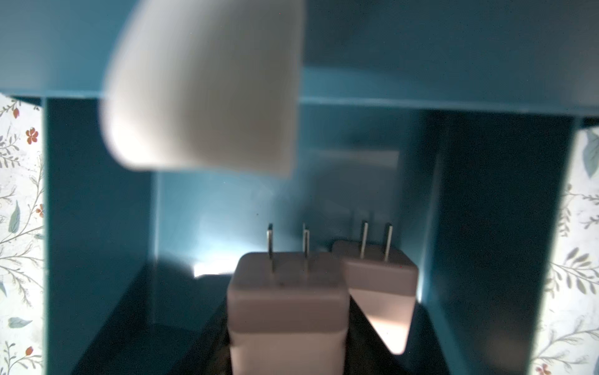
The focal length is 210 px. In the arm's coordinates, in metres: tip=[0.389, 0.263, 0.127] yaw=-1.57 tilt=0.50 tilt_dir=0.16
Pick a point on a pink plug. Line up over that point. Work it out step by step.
Pink plug: at (284, 292)
Going straight down, the gripper lands at: (293, 304)
Offset right in the picture: about -0.001 m
Offset up in the picture: about 0.016 m
Picture right, in the arm's axes = (cos(yaw), sin(yaw)) = (cos(-1.57), sin(-1.57)) = (0.001, -1.000)
Picture up, in the arm's axes = (-sin(yaw), cos(yaw)) = (1.000, 0.001)
Move = offset right * picture right + offset up * picture up = -0.001 * (0.001, -1.000) + 0.016 * (1.000, 0.001) = (0.016, 0.001) m
Goal = tip + move = (0.389, 0.263) + (0.016, 0.001) = (0.405, 0.264) m
Distance to move = sqrt(0.016^2 + 0.001^2) = 0.016 m
Lined up before the move (within 0.02 m)? 0.016 < 0.02, so yes
